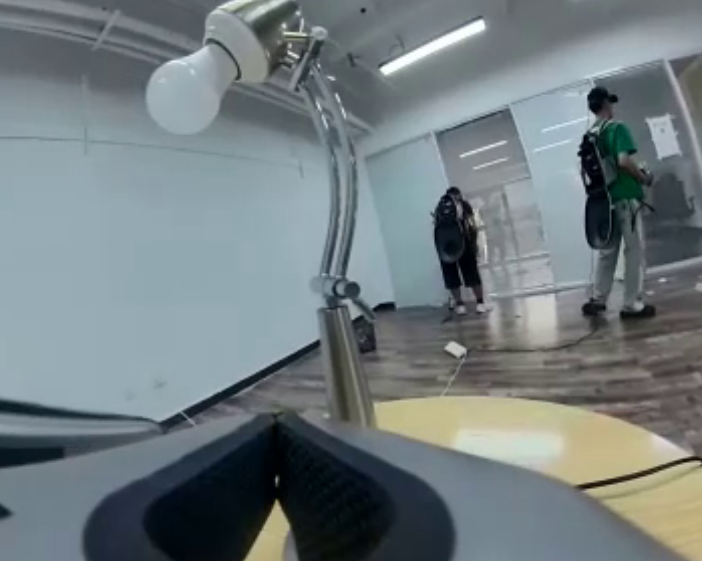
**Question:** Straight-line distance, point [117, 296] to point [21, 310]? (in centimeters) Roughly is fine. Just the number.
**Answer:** 65

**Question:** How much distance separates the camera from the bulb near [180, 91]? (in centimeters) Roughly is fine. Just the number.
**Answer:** 15

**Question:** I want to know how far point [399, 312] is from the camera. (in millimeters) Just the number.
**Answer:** 4582

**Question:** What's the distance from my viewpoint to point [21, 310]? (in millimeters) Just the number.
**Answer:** 1133

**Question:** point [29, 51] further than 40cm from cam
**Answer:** Yep

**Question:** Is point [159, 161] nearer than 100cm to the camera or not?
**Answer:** Nope

